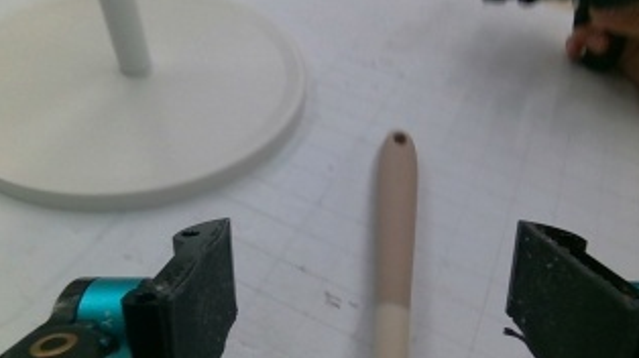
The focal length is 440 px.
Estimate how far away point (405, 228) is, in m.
0.221
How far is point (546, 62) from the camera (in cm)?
35.2
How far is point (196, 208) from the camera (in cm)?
22.6
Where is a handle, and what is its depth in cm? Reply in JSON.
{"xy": [393, 297], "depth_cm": 19.8}
